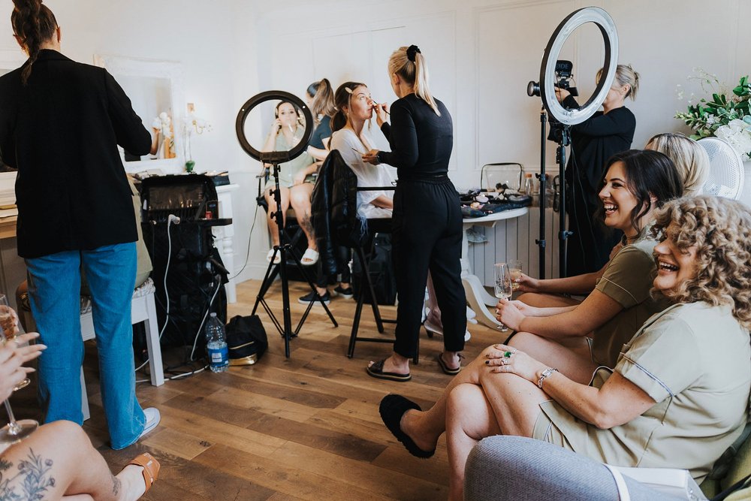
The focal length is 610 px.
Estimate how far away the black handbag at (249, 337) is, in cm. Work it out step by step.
Edges: (245, 315), (245, 365)
Real size ≈ 27.5 cm
Size in pixels = 365 - 315 = 50 px
Distance = focal length × real size / size in pixels = 610 × 27.5 / 50 = 335.5 cm
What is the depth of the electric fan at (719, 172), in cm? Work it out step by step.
Edges: (720, 139), (720, 196)
Real size ≈ 22.5 cm
Size in pixels = 196 - 139 = 57 px
Distance = focal length × real size / size in pixels = 610 × 22.5 / 57 = 240.8 cm
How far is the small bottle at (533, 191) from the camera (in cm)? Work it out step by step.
Edges: (532, 172), (532, 206)
Real size ≈ 23.1 cm
Size in pixels = 206 - 172 = 34 px
Distance = focal length × real size / size in pixels = 610 × 23.1 / 34 = 414.4 cm
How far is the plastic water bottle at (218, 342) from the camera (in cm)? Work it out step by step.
Edges: (212, 312), (219, 372)
Real size ≈ 32.3 cm
Size in pixels = √((219 - 212)² + (372 - 312)²) = 60 px
Distance = focal length × real size / size in pixels = 610 × 32.3 / 60 = 328.4 cm
